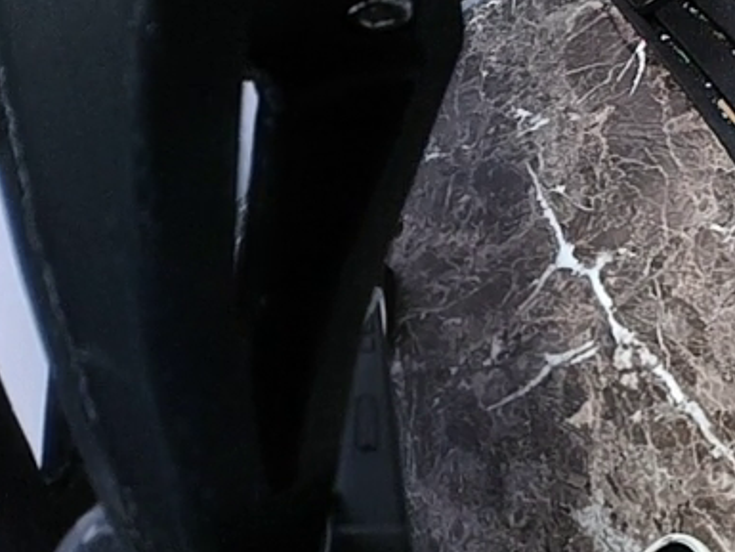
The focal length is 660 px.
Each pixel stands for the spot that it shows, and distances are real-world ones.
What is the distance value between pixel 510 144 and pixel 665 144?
5.36 inches

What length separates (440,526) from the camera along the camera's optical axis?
1.072 ft

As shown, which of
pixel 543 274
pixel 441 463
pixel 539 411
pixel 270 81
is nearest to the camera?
pixel 270 81

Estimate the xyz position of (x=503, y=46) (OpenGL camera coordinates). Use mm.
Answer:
(123, 209, -566)

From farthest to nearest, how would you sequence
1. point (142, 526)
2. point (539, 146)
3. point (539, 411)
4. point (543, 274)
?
1. point (539, 146)
2. point (543, 274)
3. point (539, 411)
4. point (142, 526)

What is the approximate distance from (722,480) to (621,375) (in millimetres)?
78

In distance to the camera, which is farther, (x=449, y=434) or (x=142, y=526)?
(x=449, y=434)

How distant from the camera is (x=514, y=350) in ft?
1.18

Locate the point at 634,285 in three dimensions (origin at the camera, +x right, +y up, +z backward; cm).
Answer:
(13.8, -0.4, -32.1)

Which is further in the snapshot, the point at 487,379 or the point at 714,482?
the point at 487,379

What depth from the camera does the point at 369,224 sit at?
0.221 ft

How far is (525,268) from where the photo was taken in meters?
0.39

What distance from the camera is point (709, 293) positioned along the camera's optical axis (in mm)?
284

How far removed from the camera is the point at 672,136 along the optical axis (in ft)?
1.17

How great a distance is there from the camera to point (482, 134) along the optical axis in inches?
20.09

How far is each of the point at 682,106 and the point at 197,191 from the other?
394 mm

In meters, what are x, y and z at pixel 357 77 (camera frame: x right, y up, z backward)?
(-0.001, 0.022, -0.070)

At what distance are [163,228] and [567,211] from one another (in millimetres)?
376

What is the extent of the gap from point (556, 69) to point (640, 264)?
0.22 metres

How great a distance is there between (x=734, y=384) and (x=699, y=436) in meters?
0.03

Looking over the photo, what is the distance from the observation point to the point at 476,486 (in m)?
0.32

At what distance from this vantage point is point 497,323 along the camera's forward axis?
380 mm

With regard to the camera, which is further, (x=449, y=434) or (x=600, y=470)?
(x=449, y=434)
